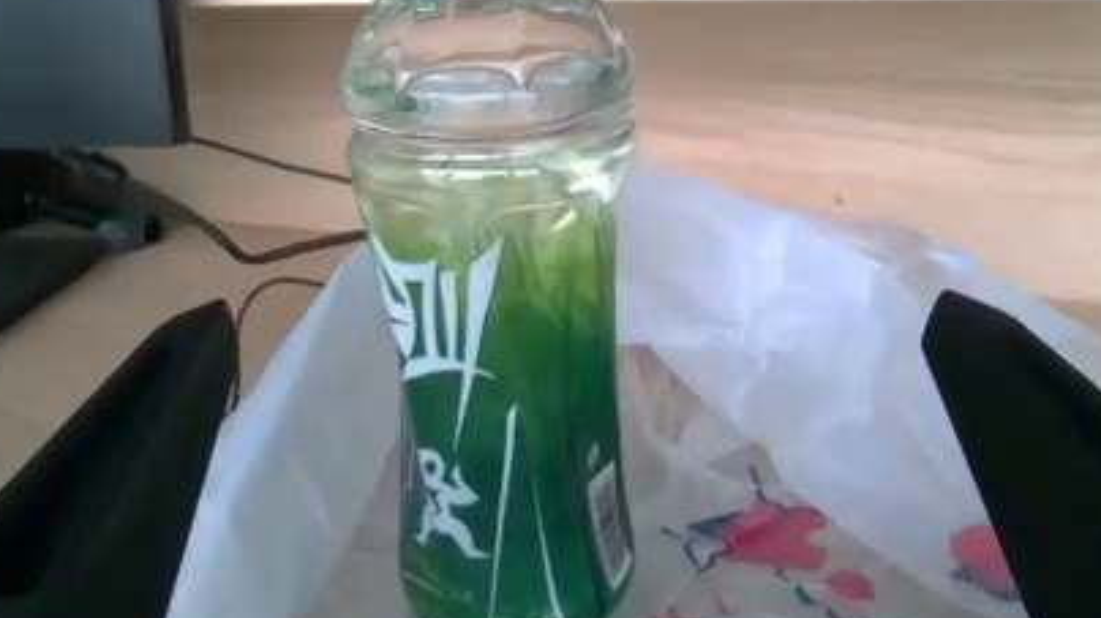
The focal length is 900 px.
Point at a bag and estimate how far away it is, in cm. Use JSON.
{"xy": [799, 581], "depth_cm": 29.8}
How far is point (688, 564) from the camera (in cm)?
30.6
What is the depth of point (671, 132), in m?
0.490
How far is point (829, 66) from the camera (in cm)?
44.7
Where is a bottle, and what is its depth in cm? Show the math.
Pixel: (494, 309)
Edges: (378, 275), (615, 274)
Apparent size = √((615 - 378)² + (275 - 274)²) = 237 px
Physical size ≈ 5.7 cm
Distance = focal length × physical size / apparent size = 900 × 5.7 / 237 = 21.6 cm
